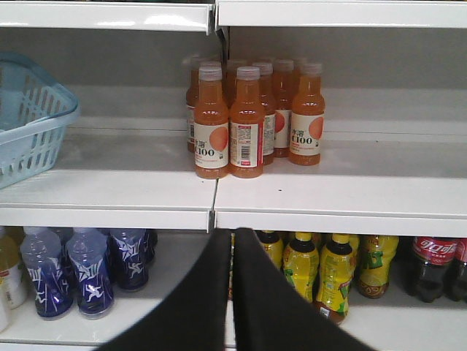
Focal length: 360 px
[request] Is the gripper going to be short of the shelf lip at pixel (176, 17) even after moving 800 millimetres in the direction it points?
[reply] no
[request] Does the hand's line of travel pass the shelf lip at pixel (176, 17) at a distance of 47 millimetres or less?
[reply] no
